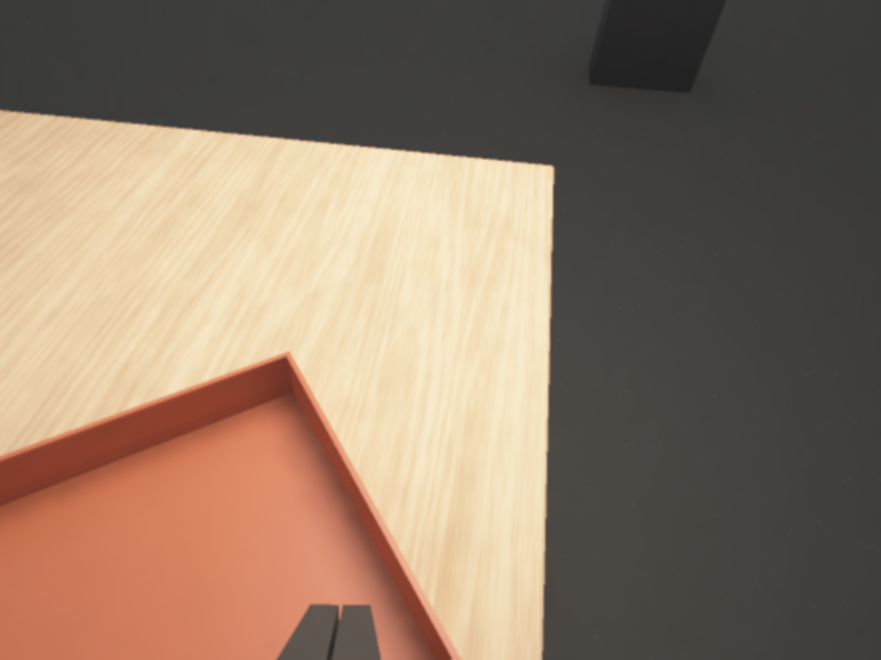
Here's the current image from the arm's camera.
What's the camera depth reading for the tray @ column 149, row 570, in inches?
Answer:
13.2 inches
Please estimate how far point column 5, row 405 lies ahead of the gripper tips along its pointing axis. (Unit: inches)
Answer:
12.0 inches
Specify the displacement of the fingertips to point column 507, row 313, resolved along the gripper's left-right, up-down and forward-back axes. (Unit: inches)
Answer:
right by 4.2 inches, then up by 1.9 inches, then forward by 15.1 inches
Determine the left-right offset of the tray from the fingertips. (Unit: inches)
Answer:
left by 5.3 inches
